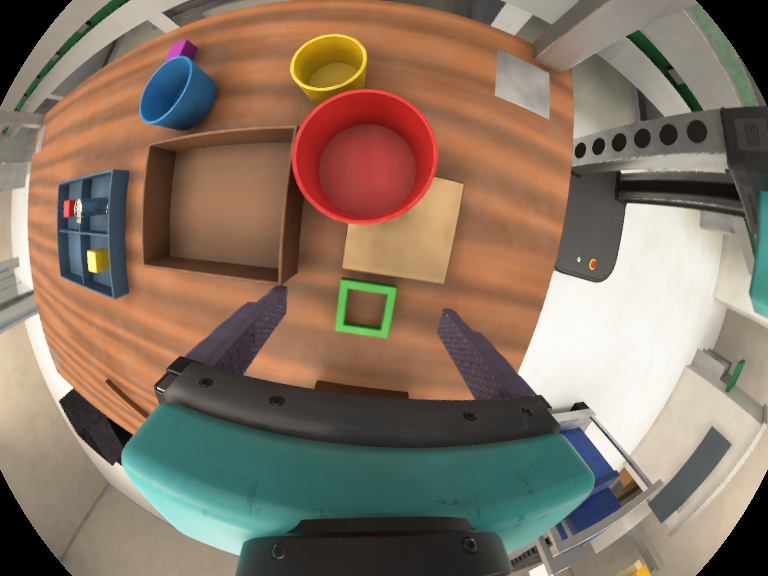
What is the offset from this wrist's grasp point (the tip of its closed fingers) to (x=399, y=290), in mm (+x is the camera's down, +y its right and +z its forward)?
(-17, 30, 24)

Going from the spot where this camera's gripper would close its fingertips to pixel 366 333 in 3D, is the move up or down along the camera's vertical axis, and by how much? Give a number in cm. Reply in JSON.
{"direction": "down", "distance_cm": 2.3}

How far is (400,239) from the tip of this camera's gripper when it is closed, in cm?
6.5

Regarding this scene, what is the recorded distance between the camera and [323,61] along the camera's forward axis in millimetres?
158

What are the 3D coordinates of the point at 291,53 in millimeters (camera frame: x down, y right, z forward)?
(-227, -90, 162)

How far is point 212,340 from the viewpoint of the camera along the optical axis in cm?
10.0

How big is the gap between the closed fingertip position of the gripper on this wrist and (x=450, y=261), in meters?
0.089

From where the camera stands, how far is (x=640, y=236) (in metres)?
1.073

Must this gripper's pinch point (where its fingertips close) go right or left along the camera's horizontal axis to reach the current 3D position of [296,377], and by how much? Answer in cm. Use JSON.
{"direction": "left", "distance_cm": 7.9}

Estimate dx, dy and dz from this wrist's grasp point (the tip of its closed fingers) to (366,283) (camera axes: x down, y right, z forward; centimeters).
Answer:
(-2.3, 0.1, 1.2)

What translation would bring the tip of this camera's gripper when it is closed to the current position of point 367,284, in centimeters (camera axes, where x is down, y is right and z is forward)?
(-2.2, 0.2, 1.2)

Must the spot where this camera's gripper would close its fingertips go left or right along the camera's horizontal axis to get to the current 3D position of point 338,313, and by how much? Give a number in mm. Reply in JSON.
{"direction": "left", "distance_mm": 25}

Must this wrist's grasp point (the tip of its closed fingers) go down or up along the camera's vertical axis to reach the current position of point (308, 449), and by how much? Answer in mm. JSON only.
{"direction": "down", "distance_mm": 19}

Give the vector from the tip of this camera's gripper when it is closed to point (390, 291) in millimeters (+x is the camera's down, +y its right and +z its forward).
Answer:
(-16, 21, 14)

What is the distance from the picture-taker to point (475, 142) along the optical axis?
0.195 metres

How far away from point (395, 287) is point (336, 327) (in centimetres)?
6.5

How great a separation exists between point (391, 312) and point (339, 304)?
4.6 centimetres

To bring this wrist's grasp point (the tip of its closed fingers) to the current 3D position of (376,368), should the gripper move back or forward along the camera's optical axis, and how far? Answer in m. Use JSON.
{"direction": "forward", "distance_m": 0.047}

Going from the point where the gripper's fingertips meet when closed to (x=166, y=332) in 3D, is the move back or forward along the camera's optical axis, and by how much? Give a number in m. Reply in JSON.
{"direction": "forward", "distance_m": 0.030}

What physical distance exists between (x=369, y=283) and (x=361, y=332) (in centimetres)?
4.7
